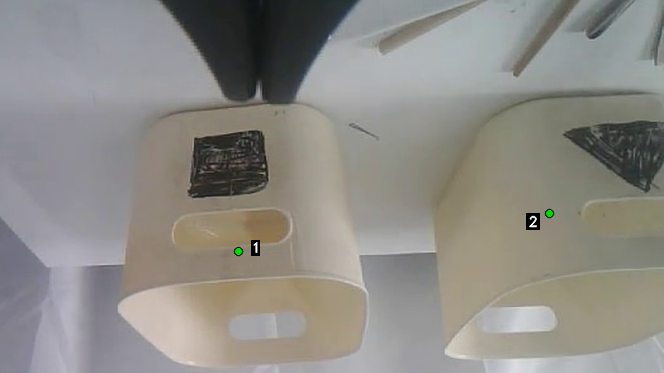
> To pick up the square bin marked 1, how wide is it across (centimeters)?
14.9 centimetres
